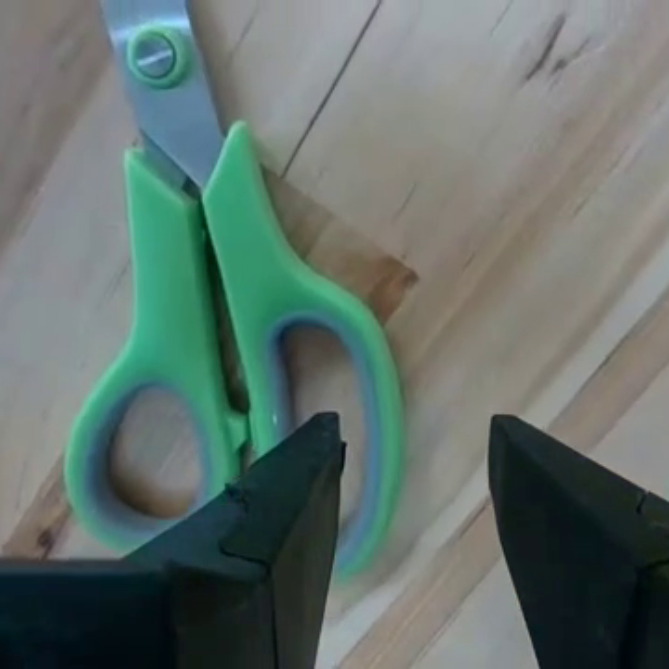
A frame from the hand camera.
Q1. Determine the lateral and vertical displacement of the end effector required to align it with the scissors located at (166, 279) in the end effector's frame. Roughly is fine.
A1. Shift 6 cm left and 2 cm up.

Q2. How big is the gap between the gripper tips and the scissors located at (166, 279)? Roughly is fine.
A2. 7 cm from the fingertips.

